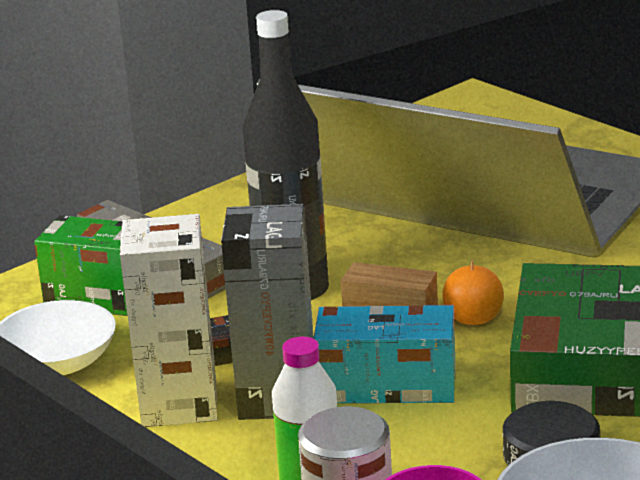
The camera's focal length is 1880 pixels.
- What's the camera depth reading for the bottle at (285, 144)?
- I'd estimate 1.86 m.
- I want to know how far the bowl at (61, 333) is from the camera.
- That's 1.90 m.
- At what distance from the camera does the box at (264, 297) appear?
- 1.69 m or so.
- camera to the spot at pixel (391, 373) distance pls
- Approximately 1.74 m.
